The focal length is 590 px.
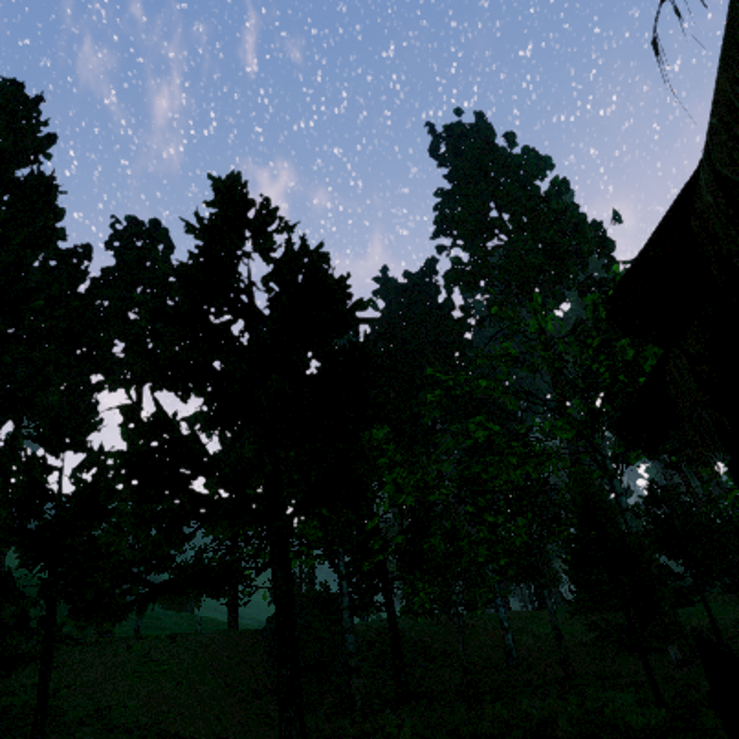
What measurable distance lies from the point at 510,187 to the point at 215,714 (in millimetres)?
49551

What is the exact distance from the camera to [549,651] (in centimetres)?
3884

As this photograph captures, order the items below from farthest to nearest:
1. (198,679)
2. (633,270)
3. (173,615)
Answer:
(173,615), (198,679), (633,270)

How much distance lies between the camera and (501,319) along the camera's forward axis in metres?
55.1

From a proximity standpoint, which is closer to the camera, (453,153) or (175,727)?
(175,727)

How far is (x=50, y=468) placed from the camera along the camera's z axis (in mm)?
17662

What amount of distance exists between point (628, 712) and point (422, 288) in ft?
198

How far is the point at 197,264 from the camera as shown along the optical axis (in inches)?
351

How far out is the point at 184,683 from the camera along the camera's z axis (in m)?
23.8

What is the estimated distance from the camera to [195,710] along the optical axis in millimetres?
22961

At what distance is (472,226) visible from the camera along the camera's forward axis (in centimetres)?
5846

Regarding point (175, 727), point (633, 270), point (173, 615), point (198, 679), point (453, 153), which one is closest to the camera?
point (633, 270)

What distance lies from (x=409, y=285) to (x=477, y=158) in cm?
1581

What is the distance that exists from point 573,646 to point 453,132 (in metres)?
56.8

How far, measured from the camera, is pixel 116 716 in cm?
2078

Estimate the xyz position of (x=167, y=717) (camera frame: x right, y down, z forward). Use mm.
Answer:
(-6624, 11327, 21452)

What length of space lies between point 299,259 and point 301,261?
59 millimetres

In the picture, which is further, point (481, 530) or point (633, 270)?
point (481, 530)

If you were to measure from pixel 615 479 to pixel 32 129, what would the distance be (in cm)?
3995

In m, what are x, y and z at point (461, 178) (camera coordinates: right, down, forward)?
(10.11, -21.07, 61.54)

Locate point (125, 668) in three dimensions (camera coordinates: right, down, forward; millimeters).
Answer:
(-9160, 11060, 24290)

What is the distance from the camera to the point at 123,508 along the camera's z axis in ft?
53.9

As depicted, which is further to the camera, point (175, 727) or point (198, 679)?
point (198, 679)
